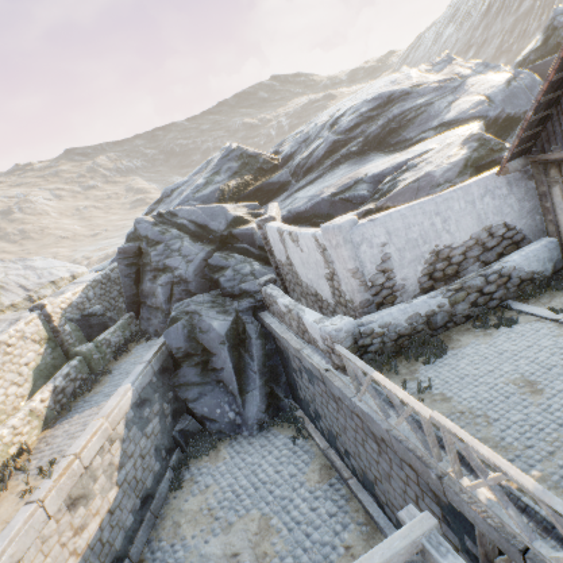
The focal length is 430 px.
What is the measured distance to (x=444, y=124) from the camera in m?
19.8

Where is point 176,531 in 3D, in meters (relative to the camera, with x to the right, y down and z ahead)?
(-2.85, 6.76, 12.48)

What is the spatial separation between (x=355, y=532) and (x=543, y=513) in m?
5.85

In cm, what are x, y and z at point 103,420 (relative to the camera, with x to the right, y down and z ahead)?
(-493, 380, 1254)

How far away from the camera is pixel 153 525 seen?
1301cm

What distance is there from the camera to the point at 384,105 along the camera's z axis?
23.4 metres

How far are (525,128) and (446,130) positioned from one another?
40.7ft

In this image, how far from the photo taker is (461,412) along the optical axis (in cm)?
748

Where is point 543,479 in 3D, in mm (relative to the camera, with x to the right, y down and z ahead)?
(3461, 2584, 5770)

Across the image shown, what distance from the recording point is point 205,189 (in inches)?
902

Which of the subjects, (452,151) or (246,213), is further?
(246,213)

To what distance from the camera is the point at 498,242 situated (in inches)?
405

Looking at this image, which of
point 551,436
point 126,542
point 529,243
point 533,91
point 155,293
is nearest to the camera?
point 551,436

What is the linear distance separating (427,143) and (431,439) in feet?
51.4

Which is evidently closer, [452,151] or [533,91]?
[452,151]

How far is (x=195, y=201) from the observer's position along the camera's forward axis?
2241 cm

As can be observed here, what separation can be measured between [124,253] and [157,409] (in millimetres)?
7568

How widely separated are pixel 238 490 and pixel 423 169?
11.7 metres

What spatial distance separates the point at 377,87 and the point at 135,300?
19034mm

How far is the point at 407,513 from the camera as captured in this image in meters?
6.45

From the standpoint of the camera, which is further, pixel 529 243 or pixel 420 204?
pixel 529 243

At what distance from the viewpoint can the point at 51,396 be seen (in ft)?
47.2

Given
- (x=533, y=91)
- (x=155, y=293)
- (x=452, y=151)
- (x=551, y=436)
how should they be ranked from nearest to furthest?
(x=551, y=436) → (x=452, y=151) → (x=155, y=293) → (x=533, y=91)
